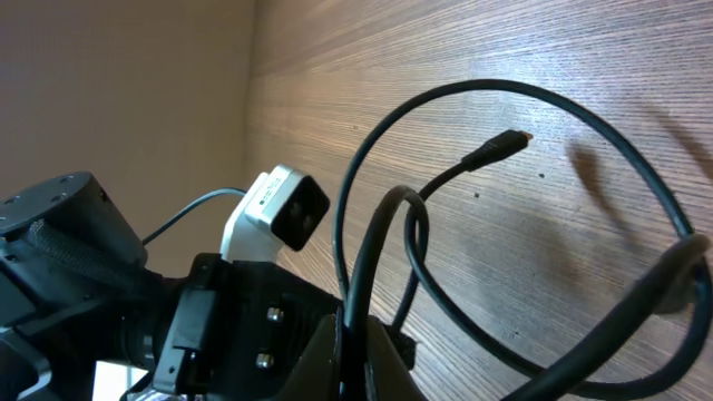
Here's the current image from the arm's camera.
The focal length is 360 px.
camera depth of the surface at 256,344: 16.4 centimetres
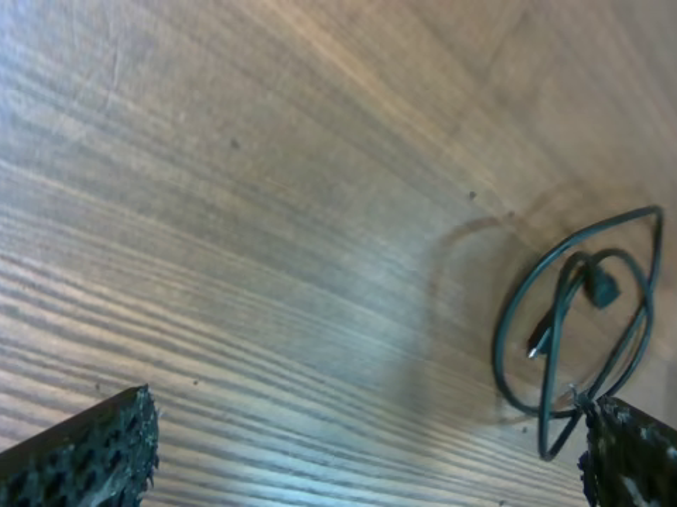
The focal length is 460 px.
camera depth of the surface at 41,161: 16.2 centimetres
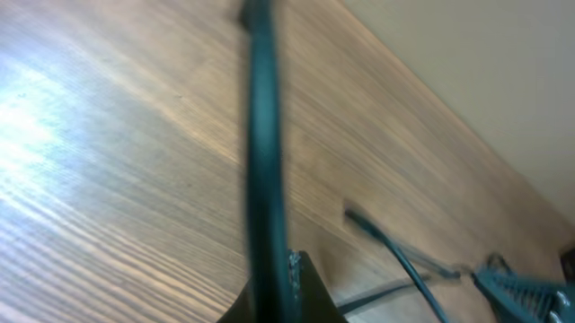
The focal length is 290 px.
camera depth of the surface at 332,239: 38.7 centimetres
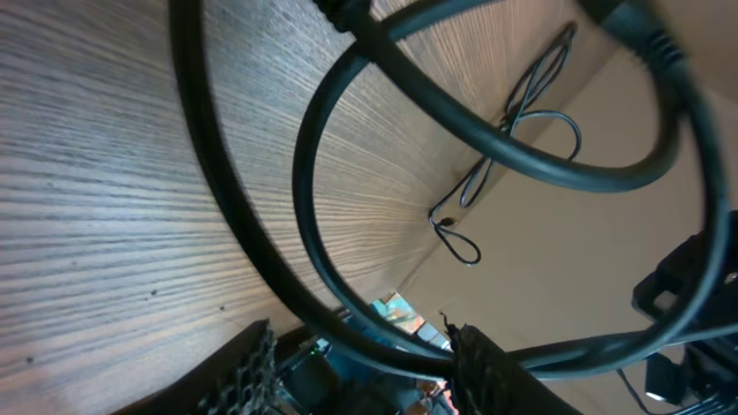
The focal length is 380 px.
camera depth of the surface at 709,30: 62.8 centimetres
